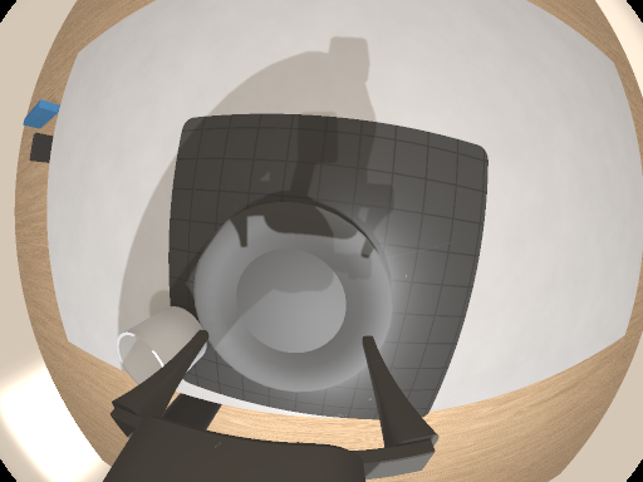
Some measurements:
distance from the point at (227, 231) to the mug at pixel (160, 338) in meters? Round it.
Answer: 0.12 m
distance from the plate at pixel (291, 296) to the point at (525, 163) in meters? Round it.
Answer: 0.28 m
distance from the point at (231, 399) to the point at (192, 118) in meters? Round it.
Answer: 0.33 m
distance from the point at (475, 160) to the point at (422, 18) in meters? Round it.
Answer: 0.18 m
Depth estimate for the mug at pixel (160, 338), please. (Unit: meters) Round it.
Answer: 0.17 m
